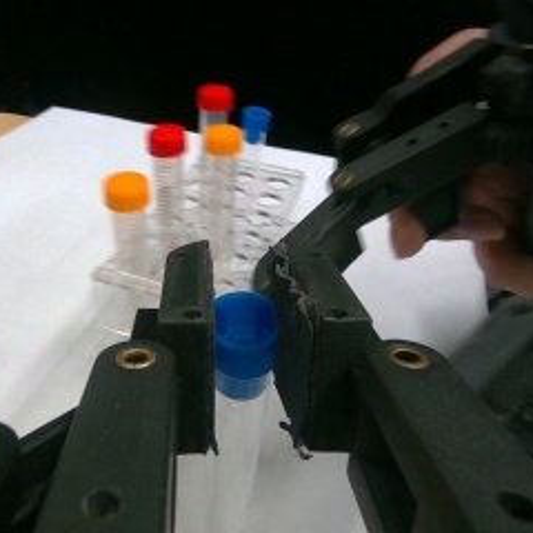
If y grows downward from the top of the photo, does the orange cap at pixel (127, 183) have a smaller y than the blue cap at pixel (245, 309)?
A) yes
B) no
A
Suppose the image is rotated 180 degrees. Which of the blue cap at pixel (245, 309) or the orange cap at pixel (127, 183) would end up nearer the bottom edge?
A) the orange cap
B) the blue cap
A
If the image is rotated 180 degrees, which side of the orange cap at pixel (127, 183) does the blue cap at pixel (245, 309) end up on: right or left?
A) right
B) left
B
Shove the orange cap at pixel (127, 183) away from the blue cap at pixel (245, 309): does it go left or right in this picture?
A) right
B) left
B
